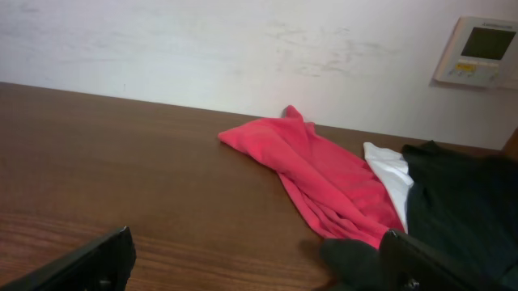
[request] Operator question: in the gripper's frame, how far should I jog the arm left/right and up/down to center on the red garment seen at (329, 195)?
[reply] The gripper should go 9.8 cm right and 14.0 cm down.
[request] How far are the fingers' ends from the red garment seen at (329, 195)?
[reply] It's 28.2 cm.
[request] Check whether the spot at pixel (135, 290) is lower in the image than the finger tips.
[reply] Yes.
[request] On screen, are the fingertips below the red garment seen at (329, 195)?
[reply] Yes.
